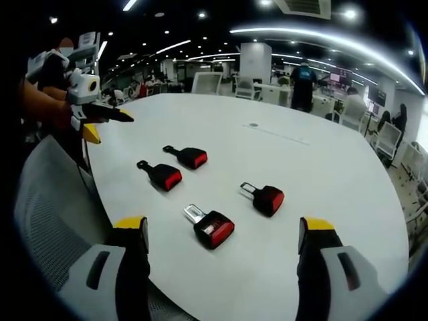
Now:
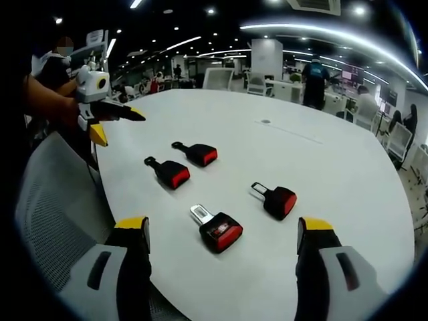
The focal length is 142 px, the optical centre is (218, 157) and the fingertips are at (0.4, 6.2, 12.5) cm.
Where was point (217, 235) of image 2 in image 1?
[211, 232]
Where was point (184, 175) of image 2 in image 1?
[177, 177]
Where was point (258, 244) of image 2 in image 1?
[249, 239]
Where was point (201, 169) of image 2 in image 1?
[192, 171]
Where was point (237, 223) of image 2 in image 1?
[228, 220]
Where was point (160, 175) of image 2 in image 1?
[153, 178]
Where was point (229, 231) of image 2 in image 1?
[222, 227]
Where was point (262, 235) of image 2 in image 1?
[253, 231]
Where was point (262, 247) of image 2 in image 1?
[253, 242]
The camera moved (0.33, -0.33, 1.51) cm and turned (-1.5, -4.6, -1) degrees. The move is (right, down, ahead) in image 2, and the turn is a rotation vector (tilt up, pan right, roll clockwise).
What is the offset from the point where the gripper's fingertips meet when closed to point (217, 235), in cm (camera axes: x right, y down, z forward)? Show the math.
Same point in image 1: (211, 232)
Lens distortion: too large to triangulate
Depth ~ 16.4 cm
Right of the camera ~ -0.2 cm
Down from the camera ~ 10.1 cm
Offset = (right, down, depth) - fingertips = (-0.2, 10.1, 16.4) - (0.4, 6.2, 12.5) = (-0.6, 3.9, 3.9) cm
Between the fingers? no
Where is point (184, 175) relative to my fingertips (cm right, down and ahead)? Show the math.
Same point in image 1: (177, 177)
Lens distortion: small
Without the rotation = (177, 177) rotated by (1.5, 4.6, 1) degrees = (189, 172)
Disparity in x = 189 - 184 = 5 px, too small to triangulate
Depth ~ 27.8 cm
Right of the camera ~ -6.8 cm
Down from the camera ~ 3.6 cm
Offset = (right, down, depth) - fingertips = (-6.8, 3.6, 27.8) - (0.4, 6.2, 12.5) = (-7.2, -2.6, 15.3) cm
Between the fingers? no
